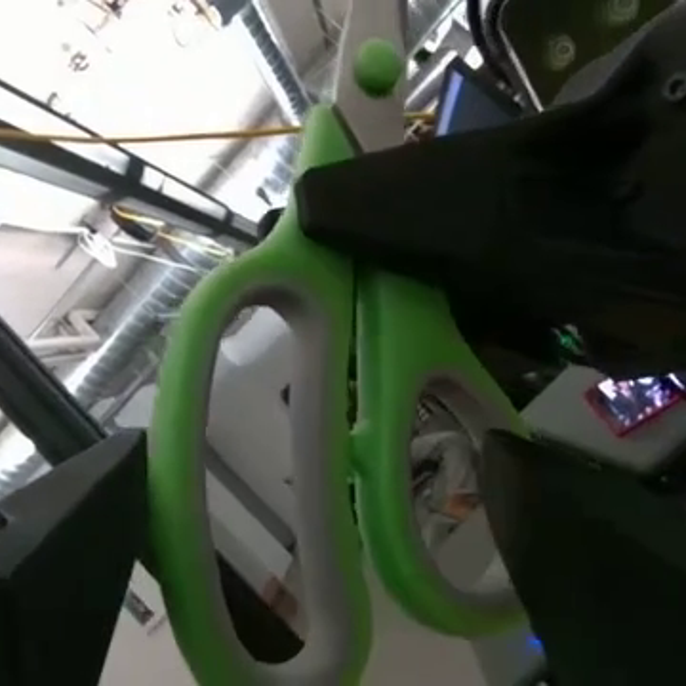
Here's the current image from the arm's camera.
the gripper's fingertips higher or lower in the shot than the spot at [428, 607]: higher
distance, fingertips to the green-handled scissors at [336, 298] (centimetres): 3
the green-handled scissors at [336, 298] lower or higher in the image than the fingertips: higher
